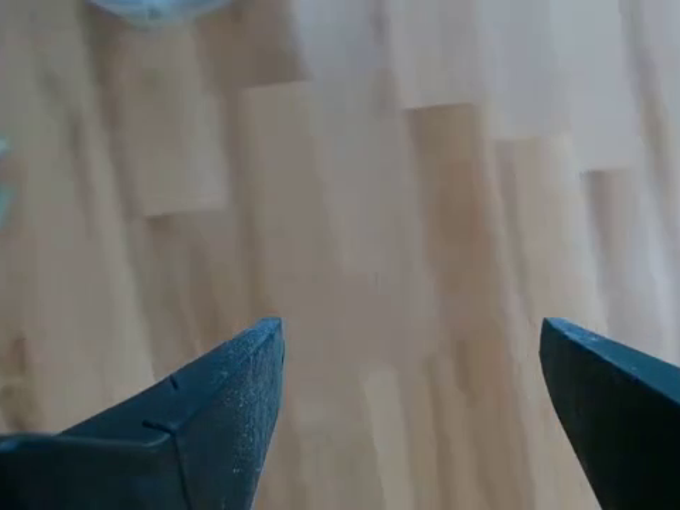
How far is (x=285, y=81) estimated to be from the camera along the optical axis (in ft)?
0.69

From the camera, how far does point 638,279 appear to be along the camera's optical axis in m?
0.24

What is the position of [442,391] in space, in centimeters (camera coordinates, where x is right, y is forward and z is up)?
(5.1, 22.1, -6.7)

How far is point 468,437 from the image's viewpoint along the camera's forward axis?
223 millimetres

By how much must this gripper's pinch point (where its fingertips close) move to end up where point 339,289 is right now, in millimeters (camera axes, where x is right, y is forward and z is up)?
(-18, 105, 3)

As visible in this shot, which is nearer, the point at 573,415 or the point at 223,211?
the point at 573,415

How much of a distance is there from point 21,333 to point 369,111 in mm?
174

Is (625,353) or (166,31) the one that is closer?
(625,353)

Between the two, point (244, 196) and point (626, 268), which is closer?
point (244, 196)

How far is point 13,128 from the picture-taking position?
0.19 m

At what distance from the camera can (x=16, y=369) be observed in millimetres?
192

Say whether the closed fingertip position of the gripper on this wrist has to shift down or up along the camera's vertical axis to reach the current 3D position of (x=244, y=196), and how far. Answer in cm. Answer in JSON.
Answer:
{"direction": "up", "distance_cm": 4.5}

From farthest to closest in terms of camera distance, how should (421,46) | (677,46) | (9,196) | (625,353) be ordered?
(677,46), (421,46), (9,196), (625,353)

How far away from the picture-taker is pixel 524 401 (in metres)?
0.23

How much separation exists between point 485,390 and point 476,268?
61 mm

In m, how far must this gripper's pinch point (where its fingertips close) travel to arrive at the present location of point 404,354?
0.11

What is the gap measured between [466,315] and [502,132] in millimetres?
94

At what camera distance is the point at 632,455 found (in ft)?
0.23

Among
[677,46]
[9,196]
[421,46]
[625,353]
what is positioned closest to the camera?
[625,353]

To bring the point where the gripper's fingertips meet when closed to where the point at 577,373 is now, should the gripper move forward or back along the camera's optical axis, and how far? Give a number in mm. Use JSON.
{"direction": "back", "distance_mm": 22}

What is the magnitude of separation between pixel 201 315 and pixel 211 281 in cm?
1.5

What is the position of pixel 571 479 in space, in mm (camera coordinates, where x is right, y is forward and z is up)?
(123, 233, -119)

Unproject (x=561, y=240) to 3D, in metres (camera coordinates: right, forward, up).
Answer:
(0.116, 0.231, 0.008)

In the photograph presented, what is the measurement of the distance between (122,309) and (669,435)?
7.62 inches

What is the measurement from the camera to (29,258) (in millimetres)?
192

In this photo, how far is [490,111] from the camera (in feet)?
0.74

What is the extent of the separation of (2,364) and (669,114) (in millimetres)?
345
